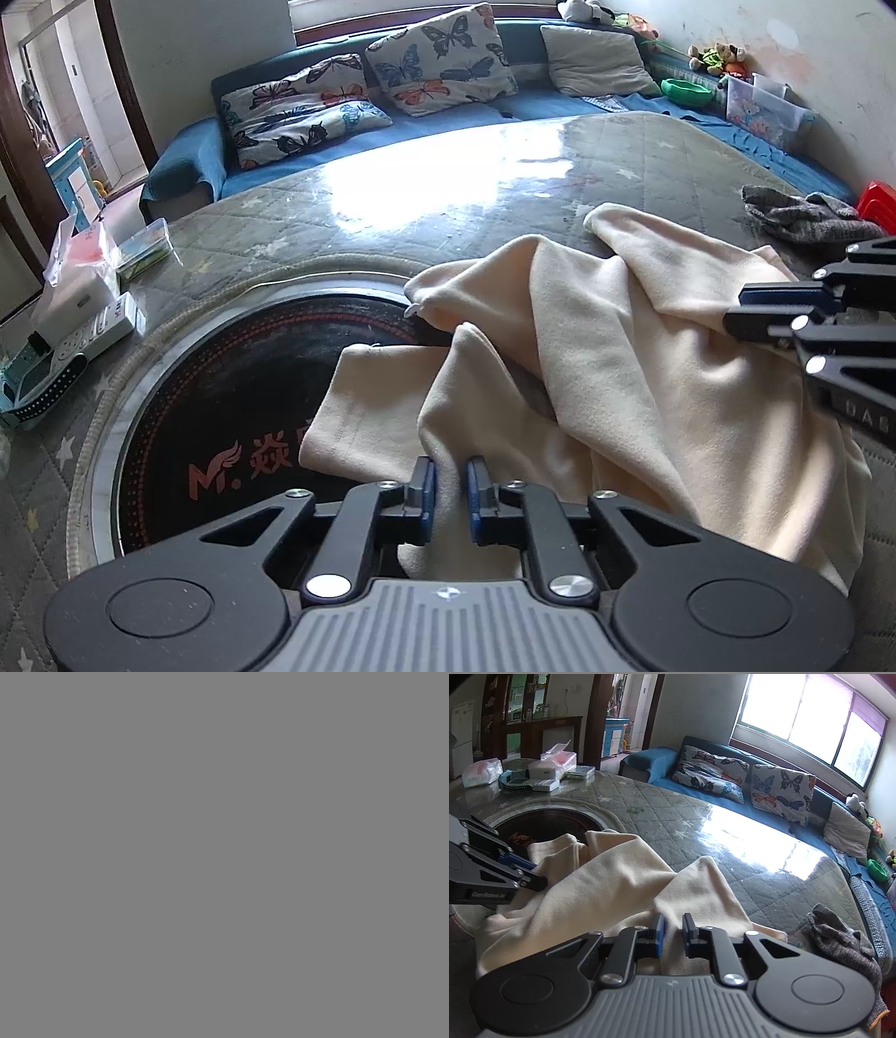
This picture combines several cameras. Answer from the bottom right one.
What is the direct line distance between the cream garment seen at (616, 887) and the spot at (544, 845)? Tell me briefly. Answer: 15 cm
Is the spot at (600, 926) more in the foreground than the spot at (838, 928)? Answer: Yes.
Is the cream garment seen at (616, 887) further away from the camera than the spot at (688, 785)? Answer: No.
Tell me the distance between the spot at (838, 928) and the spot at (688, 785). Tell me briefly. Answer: About 148 cm apart.
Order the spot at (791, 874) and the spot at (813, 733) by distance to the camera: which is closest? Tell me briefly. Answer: The nearer one is the spot at (791, 874).
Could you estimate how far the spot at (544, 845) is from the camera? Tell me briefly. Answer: I'd estimate 25 cm.
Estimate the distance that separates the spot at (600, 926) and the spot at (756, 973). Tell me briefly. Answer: Approximately 14 cm.
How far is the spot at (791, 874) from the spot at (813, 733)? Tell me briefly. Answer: Around 278 cm, point to point.
